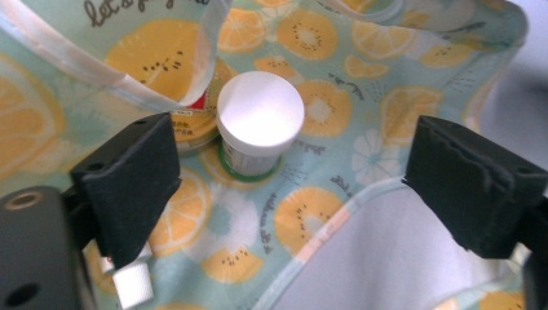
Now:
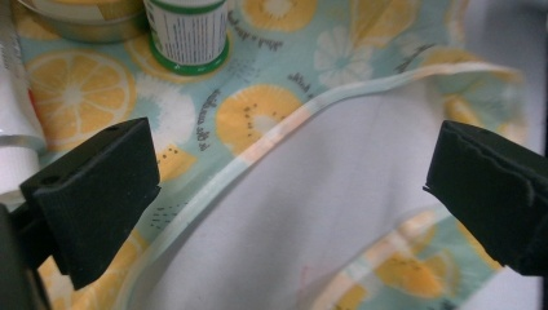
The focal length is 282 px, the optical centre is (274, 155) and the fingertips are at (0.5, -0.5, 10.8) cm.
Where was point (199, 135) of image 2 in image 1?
[263, 238]
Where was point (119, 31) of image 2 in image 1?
[197, 149]
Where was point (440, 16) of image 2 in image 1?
[457, 115]
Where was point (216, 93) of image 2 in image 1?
[273, 197]
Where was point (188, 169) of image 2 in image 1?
[257, 271]
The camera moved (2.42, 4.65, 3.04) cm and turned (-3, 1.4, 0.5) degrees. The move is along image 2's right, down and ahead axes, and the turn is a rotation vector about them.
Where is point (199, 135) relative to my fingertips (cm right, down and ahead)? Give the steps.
Same point in image 1: (263, 238)
Lens distortion: small
Corrected for the turn = (263, 238) rotated by (3, -1.4, -0.5) degrees = (257, 222)
Parallax in y = 222 - 135 = 87 px
Pixels from centre = 222 - 155 = 67 px
Depth = (focal length × move down - pixels from centre × move ahead) / parallax = (282 × 4.65 - 67 × 3.04) / 87 = (1311.3 - 203.68) / 87 = 1107.62 / 87 = 12.7 cm
Right of the camera = (x - centre x) × depth / focal length = (199 - 274) × 12.7 / 282 = -3.4 cm
Down from the camera = (y - centre y) × depth / focal length = (135 - 155) × 12.7 / 282 = -0.9 cm
From the fingertips = (right, down, depth) - fingertips = (-3.4, -0.9, 12.7) - (0.5, -0.5, 10.8) = (-3.9, -0.4, 1.9) cm
Between the fingers? no
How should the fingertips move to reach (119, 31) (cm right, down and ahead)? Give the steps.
Same point in image 1: (197, 149)
Lens distortion: small
Corrected for the turn = (197, 149) rotated by (3, -1.4, -0.5) degrees = (189, 135)
Parallax in y = 135 - 31 = 104 px
Pixels from centre = 135 - 155 = -20 px
Depth = (focal length × move down - pixels from centre × move ahead) / parallax = (282 × 4.65 - (-20) × 3.04) / 104 = (1311.3 - (-60.8)) / 104 = 1372.1 / 104 = 13.2 cm
Right of the camera = (x - centre x) × depth / focal length = (119 - 274) × 13.2 / 282 = -7.3 cm
Down from the camera = (y - centre y) × depth / focal length = (31 - 155) × 13.2 / 282 = -5.8 cm
From the fingertips = (right, down, depth) - fingertips = (-7.3, -5.8, 13.2) - (0.5, -0.5, 10.8) = (-7.8, -5.3, 2.4) cm
Between the fingers? no
